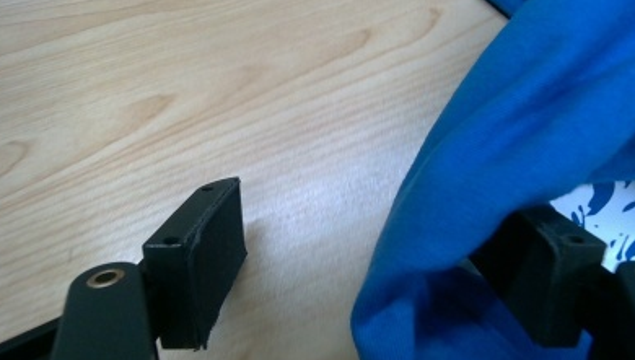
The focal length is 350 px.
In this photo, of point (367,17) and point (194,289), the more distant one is point (367,17).
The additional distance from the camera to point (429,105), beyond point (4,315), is 3.2 cm.
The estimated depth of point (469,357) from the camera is 7.9 cm.
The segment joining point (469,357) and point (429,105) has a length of 8.5 cm.
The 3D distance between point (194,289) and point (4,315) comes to 7.5 cm.
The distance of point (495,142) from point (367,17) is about 9.7 cm.
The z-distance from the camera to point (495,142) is 8.0 cm.
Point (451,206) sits 7.5 cm from the camera.
